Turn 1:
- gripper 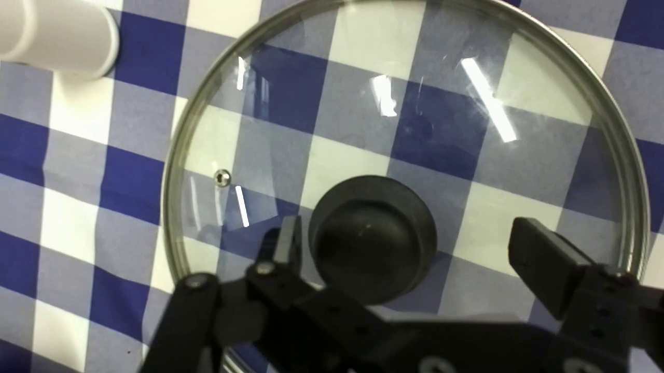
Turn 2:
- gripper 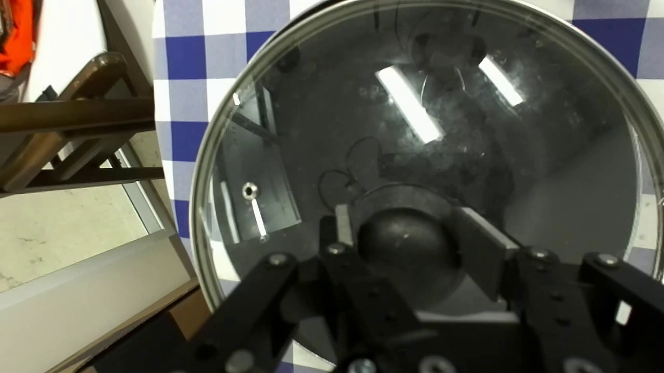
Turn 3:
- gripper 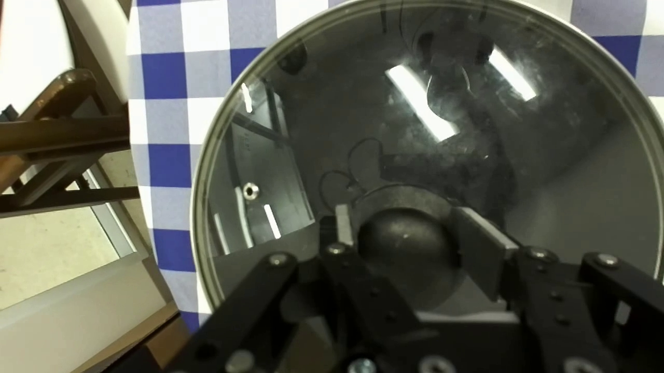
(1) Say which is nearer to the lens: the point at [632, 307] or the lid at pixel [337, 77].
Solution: point at [632, 307]
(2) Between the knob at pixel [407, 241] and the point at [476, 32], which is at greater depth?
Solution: point at [476, 32]
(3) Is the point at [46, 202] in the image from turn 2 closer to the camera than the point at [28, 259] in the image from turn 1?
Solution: no
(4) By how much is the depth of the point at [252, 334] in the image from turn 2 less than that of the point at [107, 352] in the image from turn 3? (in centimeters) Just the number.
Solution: 74
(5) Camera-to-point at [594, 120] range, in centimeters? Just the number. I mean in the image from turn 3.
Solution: 18
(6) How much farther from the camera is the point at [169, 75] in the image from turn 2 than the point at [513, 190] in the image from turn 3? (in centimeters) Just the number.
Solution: 18
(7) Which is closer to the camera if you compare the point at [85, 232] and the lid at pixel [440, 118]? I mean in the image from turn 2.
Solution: lid at pixel [440, 118]
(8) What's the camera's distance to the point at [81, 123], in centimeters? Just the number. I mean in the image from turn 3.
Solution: 58
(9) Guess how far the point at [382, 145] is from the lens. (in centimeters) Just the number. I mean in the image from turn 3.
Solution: 21
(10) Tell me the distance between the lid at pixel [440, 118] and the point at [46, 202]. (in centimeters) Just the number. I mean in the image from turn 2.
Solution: 164
